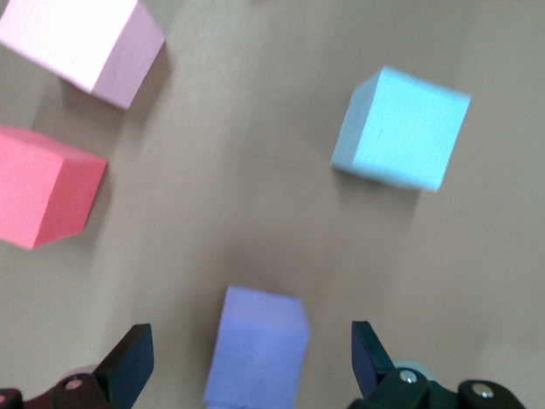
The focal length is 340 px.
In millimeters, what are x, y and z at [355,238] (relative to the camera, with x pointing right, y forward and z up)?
(67, 274, -27)

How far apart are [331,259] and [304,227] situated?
0.115ft

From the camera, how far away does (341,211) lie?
27.1cm

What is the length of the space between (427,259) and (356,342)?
0.172 meters

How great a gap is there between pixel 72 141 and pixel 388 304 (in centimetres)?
28.4

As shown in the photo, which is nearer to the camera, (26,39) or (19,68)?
(26,39)

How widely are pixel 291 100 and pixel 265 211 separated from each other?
0.088 metres

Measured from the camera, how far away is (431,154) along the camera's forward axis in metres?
0.207

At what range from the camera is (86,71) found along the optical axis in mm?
192

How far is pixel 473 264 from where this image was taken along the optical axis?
28.2 cm

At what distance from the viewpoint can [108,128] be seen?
256 millimetres

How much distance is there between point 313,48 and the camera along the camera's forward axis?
10.09 inches

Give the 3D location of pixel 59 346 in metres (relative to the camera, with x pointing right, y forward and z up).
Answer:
(-0.172, 0.272, -0.115)

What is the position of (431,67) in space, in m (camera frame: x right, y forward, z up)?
(0.124, 0.262, 0.107)

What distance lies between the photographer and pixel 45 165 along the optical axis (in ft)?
0.656

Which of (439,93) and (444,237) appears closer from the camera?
(439,93)

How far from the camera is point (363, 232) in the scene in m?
0.274

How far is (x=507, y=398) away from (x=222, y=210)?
0.209 m

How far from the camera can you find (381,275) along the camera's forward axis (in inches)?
10.99

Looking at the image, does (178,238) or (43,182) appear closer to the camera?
(43,182)

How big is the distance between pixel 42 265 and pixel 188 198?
126 millimetres
